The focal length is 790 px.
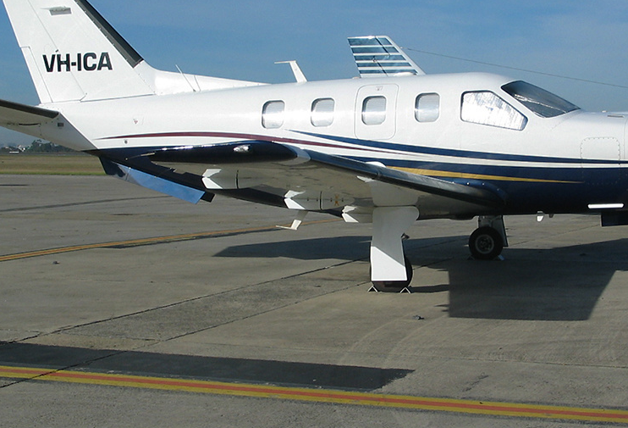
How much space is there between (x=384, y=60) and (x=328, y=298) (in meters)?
21.9

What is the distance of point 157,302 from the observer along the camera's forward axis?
9.55 m

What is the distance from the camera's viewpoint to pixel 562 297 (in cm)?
921

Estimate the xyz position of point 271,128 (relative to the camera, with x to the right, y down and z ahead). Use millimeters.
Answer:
(-602, -1217, 11248)

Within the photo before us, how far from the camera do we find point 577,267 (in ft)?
38.1

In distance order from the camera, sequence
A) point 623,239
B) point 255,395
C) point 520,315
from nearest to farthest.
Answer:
point 255,395 < point 520,315 < point 623,239

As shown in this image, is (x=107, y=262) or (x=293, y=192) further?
(x=107, y=262)

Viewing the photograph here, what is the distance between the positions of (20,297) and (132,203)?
16527mm

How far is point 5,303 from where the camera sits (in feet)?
31.4

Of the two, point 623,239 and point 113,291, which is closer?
point 113,291

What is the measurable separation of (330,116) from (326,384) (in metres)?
5.56

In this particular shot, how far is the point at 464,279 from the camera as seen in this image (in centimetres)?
1071

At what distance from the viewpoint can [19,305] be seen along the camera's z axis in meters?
9.45

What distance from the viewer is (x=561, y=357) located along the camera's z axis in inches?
261

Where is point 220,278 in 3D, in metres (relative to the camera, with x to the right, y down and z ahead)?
(-1.29, 0.89, 11.19)

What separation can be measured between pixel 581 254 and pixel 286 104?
566 cm

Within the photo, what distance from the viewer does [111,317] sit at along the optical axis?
872 cm

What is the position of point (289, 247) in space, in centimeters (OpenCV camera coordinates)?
(-43, 60, 1460)

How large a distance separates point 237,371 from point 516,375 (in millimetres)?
2210

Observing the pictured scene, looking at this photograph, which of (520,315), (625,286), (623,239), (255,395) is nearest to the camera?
(255,395)

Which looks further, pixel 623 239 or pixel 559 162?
pixel 623 239

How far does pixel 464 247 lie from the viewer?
1413cm

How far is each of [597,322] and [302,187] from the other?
143 inches
